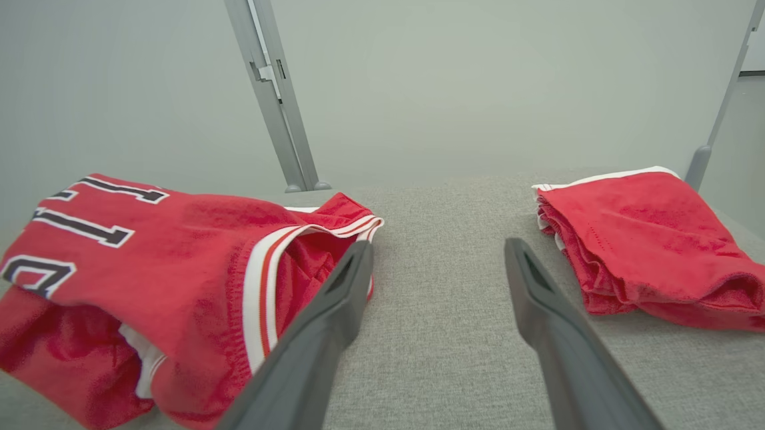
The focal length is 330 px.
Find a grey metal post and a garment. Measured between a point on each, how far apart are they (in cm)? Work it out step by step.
Grey metal post: pixel (238, 25), depth ≈ 58.7 cm
Garment: pixel (167, 278), depth ≈ 15.8 cm
Gap in the image plane ≈ 44.7 cm
Depth gap = 58.7 - 15.8 = 42.9 cm
Straight-line distance = sqrt(gap in the image plane^2 + depth gap^2) = sqrt(44.7^2 + 42.9^2) = 62.0 cm
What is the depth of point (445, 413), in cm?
17.9
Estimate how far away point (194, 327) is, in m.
0.150
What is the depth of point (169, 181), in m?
0.731
